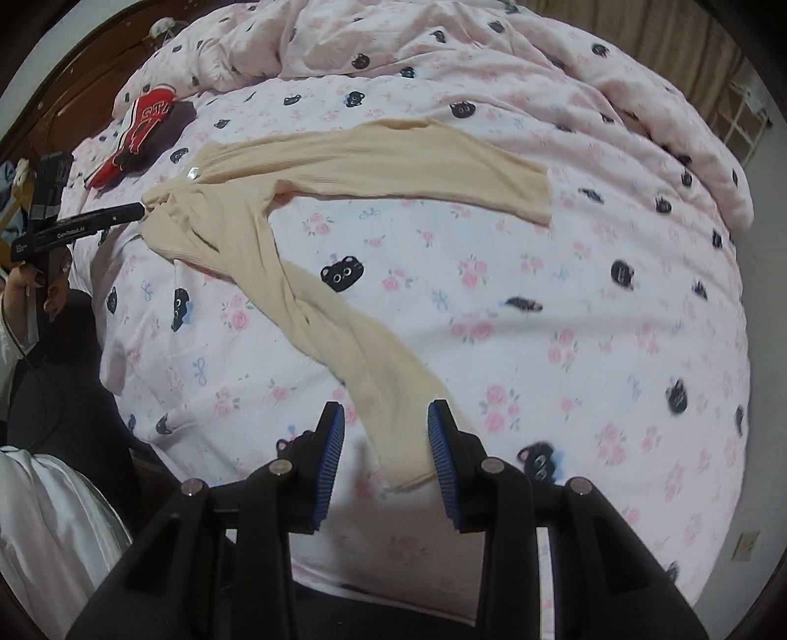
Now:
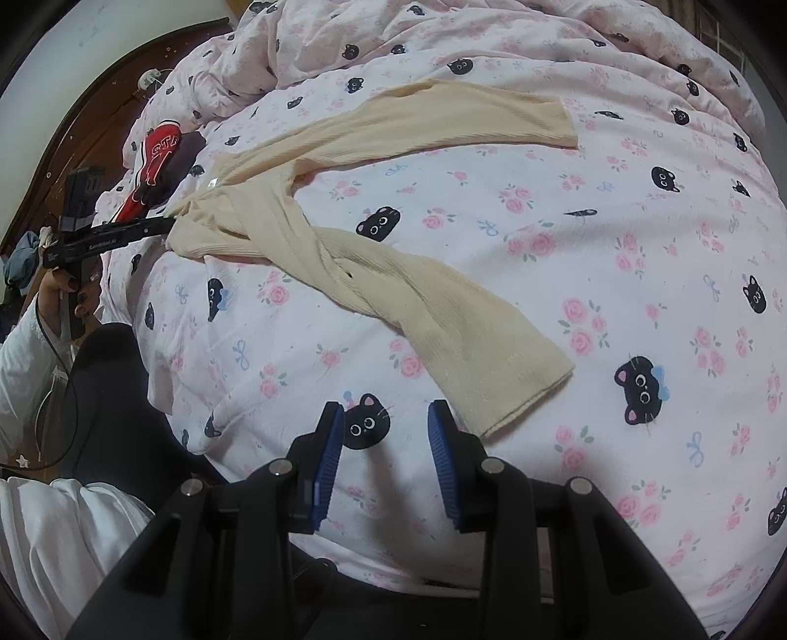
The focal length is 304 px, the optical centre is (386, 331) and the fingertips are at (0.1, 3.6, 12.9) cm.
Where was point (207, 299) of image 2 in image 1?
[172, 307]
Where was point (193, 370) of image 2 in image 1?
[150, 370]
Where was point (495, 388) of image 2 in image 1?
[412, 453]
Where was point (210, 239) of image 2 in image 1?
[182, 242]
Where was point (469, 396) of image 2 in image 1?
[391, 453]
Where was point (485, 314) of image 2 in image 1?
[414, 391]
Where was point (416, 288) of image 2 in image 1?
[363, 350]
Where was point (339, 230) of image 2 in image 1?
[304, 270]
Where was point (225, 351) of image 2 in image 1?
[184, 363]
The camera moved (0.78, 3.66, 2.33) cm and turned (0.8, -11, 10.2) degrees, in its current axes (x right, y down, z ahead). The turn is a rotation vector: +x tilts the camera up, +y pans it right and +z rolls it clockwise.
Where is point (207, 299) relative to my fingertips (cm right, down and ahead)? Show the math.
In image 1: (172, 307)
Lens distortion: too large to triangulate
Estimated depth ≈ 21.6 cm
Right of the camera ≈ -14.6 cm
Down from the camera ≈ -2.6 cm
Offset = (right, down, depth) - fingertips = (-14.6, -2.6, 21.6) - (0.1, 3.6, 12.9) = (-14.7, -6.2, 8.7) cm
Would the fingertips close on that exact spot? no
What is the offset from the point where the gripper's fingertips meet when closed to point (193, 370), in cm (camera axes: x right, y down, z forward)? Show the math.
In image 1: (150, 370)
Lens distortion: too large to triangulate
Estimated depth ≈ 22.3 cm
Right of the camera ≈ -16.7 cm
Down from the camera ≈ 3.4 cm
Offset = (right, down, depth) - fingertips = (-16.7, 3.4, 22.3) - (0.1, 3.6, 12.9) = (-16.8, -0.2, 9.4) cm
Would the fingertips close on that exact spot? no
